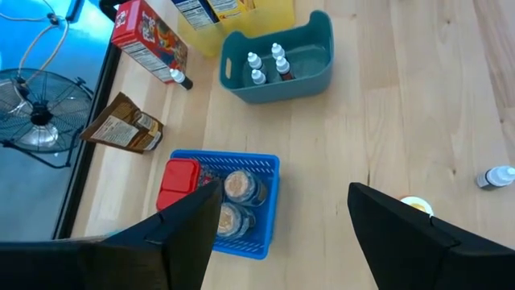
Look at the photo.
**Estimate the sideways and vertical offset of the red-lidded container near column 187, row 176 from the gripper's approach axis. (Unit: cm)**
It's 9.4 centimeters to the left and 7.7 centimeters down in the gripper's frame.

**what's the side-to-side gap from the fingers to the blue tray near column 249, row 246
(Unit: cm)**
From here, 2.2 centimeters to the left.

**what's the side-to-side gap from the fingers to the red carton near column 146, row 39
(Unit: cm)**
From here, 18.1 centimeters to the left.

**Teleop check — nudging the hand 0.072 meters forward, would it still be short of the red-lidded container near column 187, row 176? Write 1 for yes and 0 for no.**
1

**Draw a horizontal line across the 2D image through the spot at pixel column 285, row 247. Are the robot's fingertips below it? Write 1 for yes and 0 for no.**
0.

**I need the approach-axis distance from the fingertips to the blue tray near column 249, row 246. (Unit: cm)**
The blue tray near column 249, row 246 is 14.7 centimeters ahead.

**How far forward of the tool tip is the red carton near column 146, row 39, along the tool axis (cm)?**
About 32.0 centimeters.

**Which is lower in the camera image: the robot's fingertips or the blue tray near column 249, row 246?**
In the camera image, the blue tray near column 249, row 246 appears lower than the robot's fingertips.

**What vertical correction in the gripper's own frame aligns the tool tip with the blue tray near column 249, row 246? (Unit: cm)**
The gripper's vertical error to the blue tray near column 249, row 246, expressed in its own frame, is 15.5 centimeters down.

